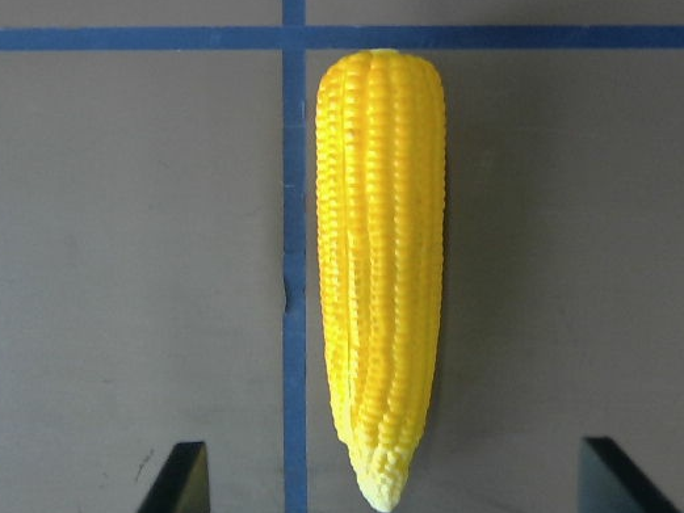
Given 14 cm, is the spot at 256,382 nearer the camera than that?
no
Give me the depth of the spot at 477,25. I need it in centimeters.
25.4 cm
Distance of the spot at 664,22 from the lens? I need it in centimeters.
25.2 cm
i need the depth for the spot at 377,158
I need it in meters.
0.223 m
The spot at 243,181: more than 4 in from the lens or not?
yes
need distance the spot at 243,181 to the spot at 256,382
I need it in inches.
3.6 in
